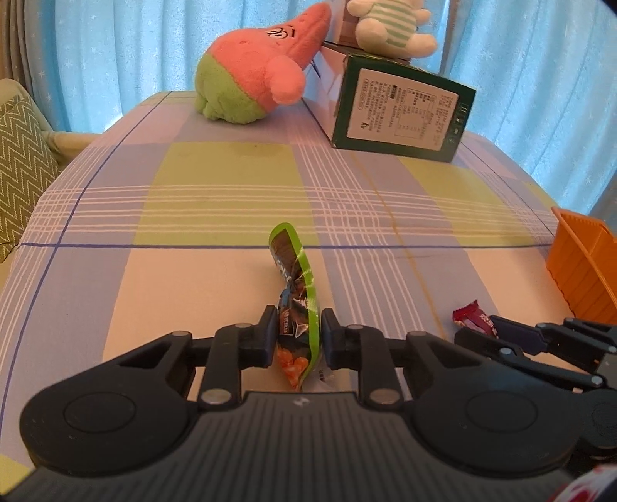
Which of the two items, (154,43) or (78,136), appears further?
(78,136)

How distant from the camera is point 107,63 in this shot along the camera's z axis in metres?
0.639

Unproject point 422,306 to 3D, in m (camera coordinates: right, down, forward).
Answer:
(0.090, 0.046, 0.198)

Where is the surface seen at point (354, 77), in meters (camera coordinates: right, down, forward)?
(0.062, -0.196, 0.295)

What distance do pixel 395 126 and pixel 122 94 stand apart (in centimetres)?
86.3

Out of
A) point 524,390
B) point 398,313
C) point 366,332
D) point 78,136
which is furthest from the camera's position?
point 78,136

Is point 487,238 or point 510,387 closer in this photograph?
point 510,387

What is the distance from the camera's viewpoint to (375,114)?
0.331 m

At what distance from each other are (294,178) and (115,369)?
0.828 feet

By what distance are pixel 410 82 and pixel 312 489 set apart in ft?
1.275

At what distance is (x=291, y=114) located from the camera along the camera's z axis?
1.406 feet

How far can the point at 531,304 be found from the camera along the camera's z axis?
0.214m

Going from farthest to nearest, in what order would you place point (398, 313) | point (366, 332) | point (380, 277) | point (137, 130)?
1. point (137, 130)
2. point (380, 277)
3. point (398, 313)
4. point (366, 332)

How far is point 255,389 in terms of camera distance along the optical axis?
14.0 cm

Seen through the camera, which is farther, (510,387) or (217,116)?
(217,116)

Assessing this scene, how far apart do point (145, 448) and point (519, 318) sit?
28.0cm

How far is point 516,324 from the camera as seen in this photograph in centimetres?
15.7

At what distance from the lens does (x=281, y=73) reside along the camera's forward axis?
317 millimetres

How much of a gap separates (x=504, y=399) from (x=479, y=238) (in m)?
0.269

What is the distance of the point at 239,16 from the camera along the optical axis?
52.7cm

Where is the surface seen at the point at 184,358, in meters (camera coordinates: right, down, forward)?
(-0.037, 0.036, 0.082)

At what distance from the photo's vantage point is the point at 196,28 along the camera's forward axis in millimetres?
531

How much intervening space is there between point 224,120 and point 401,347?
0.387 metres
